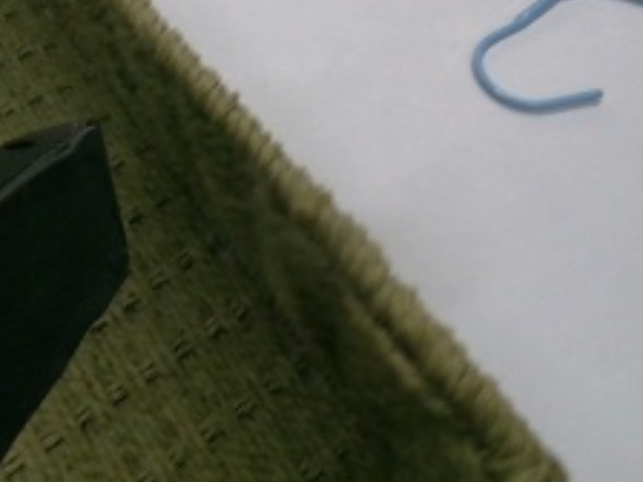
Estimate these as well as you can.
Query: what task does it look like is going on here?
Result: unclear, maybe handling the green fabric
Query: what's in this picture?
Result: A close-up of a green woven fabric with a thick stitched edge on a white surface, with a dark angular object at the left and a blue hooked piece at the top right.
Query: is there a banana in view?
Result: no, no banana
Query: Not the pixel distance, the real one: how far is the hook at (x=483, y=61) from the surface at (x=182, y=469) in cm?
Result: About 20.6 cm.
